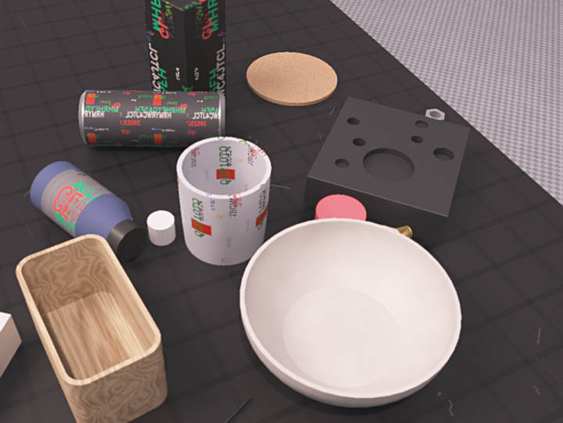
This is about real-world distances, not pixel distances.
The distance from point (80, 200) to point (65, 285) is 7.2 centimetres.
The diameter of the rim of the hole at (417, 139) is 1.2 centimetres.
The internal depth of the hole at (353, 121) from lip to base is 0.7 centimetres.
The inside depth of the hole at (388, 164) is 0.6 centimetres.
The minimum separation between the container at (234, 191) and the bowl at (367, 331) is 2.6 centimetres.
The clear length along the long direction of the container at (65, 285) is 10.6 centimetres.
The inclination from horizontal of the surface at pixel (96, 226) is 51 degrees.
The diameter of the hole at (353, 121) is 1.2 centimetres.
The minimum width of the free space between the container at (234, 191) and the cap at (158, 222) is 0.7 centimetres.
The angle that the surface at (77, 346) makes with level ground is 0 degrees.
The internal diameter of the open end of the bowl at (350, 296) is 14.7 centimetres.
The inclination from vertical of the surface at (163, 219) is 90 degrees.
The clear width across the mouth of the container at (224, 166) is 6.6 centimetres.
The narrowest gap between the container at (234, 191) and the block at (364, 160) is 4.6 centimetres.
